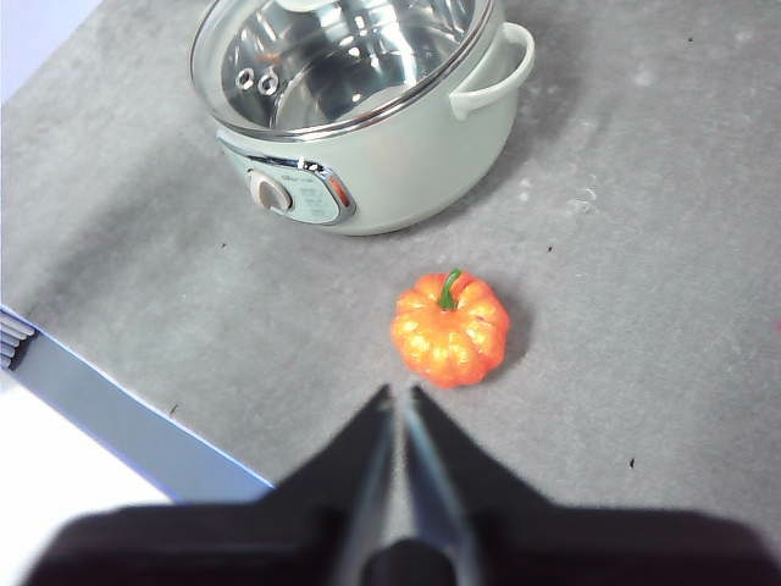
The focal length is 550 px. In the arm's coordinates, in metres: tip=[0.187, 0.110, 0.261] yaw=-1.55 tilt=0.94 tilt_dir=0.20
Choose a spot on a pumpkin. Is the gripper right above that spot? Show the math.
Pumpkin: pixel (449, 330)
Spot straight below the gripper: (490, 539)
Error right in the picture ≈ -0.013 m
Error up in the picture ≈ 0.120 m
Picture right, in the arm's axes = (cos(yaw), sin(yaw)) = (cos(-1.55), sin(-1.55)) = (0.021, -1.000)
Picture up, in the arm's axes = (-sin(yaw), cos(yaw)) = (1.000, 0.021)
Move = error right × picture right + error up × picture up = -0.013 × (0.021, -1.000) + 0.120 × (1.000, 0.021) = (0.120, 0.016) m
Target = tip + move = (0.187, 0.110) + (0.120, 0.016) = (0.307, 0.126) m
Length of the move = √(0.120² + 0.016²) = 0.121 m
Lined up (within 0.02 m)? 0.121 ≥ 0.02, so no
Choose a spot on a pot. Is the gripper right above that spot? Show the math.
Pot: pixel (391, 158)
Spot straight below the gripper: (490, 539)
Error right in the picture ≈ -0.041 m
Error up in the picture ≈ 0.229 m
Picture right, in the arm's axes = (cos(yaw), sin(yaw)) = (cos(-1.55), sin(-1.55)) = (0.021, -1.000)
Picture up, in the arm's axes = (-sin(yaw), cos(yaw)) = (1.000, 0.021)
Move = error right × picture right + error up × picture up = -0.041 × (0.021, -1.000) + 0.229 × (1.000, 0.021) = (0.228, 0.046) m
Target = tip + move = (0.187, 0.110) + (0.228, 0.046) = (0.415, 0.156) m
Length of the move = √(0.228² + 0.046²) = 0.233 m
Lined up (within 0.02 m)? 0.233 ≥ 0.02, so no
